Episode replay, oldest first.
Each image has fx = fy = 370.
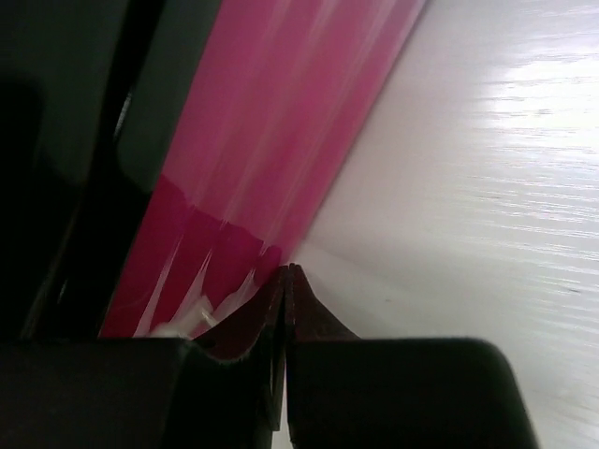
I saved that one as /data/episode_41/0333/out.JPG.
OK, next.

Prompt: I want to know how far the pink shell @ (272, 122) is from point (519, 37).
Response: 0.09 m

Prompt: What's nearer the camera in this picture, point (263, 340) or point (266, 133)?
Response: point (263, 340)

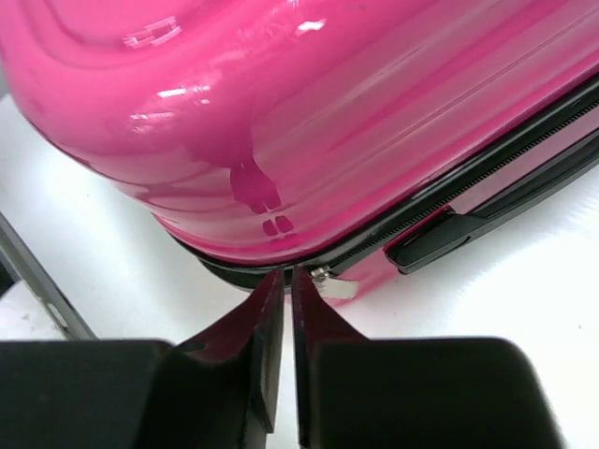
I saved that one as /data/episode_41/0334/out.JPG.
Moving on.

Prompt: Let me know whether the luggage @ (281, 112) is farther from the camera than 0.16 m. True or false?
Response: false

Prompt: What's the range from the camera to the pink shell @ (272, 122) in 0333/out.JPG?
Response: 0.14 m

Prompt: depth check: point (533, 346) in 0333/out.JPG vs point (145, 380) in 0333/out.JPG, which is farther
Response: point (533, 346) in 0333/out.JPG

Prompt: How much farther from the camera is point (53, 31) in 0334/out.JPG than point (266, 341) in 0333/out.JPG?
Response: 0.03 m

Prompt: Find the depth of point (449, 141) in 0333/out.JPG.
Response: 0.13 m

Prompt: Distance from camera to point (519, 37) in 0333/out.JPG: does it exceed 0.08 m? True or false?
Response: true

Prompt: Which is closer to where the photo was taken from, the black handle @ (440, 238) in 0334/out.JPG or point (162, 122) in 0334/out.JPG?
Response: point (162, 122) in 0334/out.JPG

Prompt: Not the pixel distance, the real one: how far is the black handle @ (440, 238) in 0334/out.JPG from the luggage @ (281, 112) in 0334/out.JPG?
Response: 0.14 m

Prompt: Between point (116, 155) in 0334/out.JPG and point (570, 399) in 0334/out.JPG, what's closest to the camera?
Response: point (116, 155) in 0334/out.JPG

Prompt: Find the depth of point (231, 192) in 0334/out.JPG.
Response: 0.12 m

